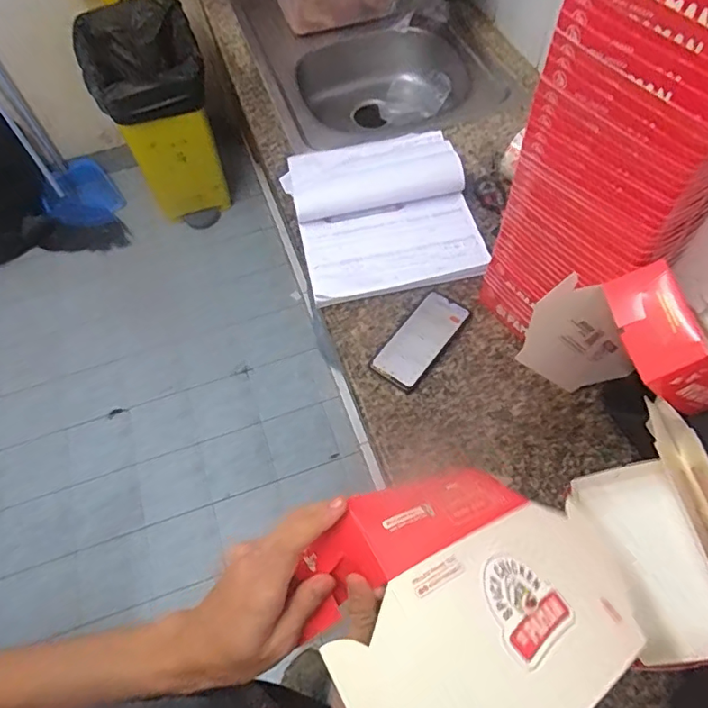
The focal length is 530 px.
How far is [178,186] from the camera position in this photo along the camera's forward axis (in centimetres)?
200.8

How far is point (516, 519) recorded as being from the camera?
0.422 m

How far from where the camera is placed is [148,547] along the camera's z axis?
1.507 meters

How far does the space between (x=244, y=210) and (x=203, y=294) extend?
1.485 feet

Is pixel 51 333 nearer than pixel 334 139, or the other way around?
pixel 334 139

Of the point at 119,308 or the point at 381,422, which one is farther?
the point at 119,308

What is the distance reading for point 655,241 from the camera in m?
0.535

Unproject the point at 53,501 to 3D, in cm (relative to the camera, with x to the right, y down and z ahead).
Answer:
(-91.1, 44.6, 160.7)

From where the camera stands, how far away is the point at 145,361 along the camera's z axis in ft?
6.064

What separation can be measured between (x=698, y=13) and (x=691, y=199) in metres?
0.163

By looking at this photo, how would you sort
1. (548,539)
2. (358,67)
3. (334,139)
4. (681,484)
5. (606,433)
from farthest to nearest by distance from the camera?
(358,67) > (334,139) > (606,433) > (681,484) > (548,539)

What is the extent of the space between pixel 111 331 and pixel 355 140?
126.1 centimetres

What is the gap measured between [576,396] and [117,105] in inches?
61.45

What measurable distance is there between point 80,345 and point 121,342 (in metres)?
0.145

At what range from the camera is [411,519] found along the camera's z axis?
377 millimetres

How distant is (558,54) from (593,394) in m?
0.444

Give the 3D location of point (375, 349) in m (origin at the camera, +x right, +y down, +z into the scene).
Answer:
(0.032, -0.008, 0.804)

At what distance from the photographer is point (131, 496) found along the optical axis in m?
1.585

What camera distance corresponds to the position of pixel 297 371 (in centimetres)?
177.7

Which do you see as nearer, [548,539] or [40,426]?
[548,539]

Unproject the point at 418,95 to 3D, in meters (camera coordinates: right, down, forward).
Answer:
(0.159, -0.636, 1.305)

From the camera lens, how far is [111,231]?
7.323 feet

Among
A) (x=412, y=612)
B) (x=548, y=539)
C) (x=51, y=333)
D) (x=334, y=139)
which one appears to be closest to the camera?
(x=412, y=612)
